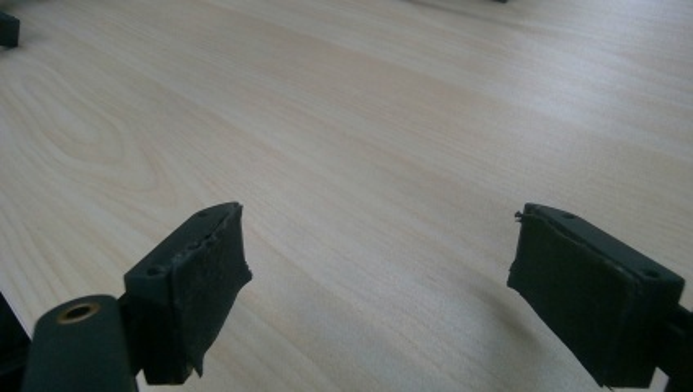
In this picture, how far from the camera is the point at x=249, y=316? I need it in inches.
4.6 in
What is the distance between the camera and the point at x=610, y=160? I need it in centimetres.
13.9 cm
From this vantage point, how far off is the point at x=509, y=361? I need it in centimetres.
10.1 cm
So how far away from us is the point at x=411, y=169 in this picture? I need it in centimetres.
14.6 cm
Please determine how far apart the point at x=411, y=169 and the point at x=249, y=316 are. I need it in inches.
3.3 in
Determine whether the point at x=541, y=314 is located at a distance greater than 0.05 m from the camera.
yes
